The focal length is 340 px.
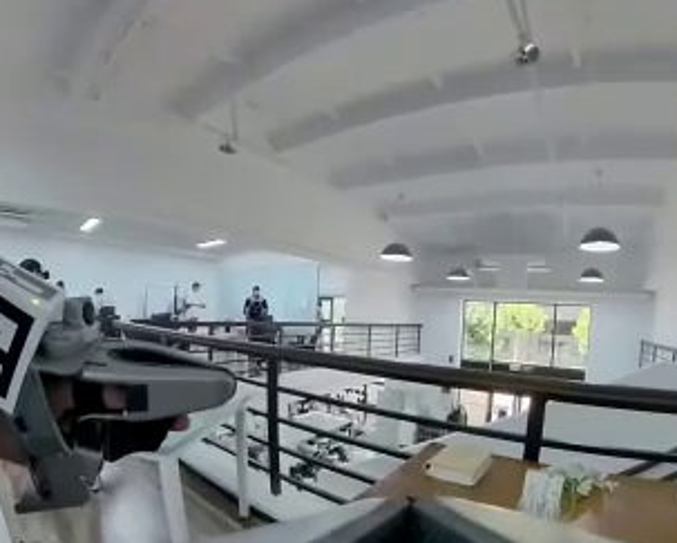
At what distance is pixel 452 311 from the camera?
671.9 centimetres

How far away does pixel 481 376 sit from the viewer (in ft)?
3.652

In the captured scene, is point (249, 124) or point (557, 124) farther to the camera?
point (249, 124)

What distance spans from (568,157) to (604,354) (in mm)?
3813

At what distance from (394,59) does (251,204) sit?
2.837 meters

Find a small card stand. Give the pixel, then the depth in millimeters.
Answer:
(548, 497), 545 millimeters

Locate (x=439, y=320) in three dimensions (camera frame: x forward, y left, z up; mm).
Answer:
(6841, -2094, -1017)

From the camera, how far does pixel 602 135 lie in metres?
3.474

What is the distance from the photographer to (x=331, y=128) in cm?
451.1

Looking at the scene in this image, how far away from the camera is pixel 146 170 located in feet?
13.609

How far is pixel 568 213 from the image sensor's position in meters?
5.301

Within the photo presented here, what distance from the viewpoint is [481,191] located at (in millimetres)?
5589

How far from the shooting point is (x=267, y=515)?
1.602 m

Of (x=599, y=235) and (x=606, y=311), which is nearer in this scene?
(x=599, y=235)

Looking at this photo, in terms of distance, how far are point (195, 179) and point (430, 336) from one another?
5.176 m

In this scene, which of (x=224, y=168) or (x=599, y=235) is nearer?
(x=599, y=235)

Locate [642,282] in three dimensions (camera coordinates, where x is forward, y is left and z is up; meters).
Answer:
(4.632, -5.448, -0.002)

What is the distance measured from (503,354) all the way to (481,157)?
12.867ft
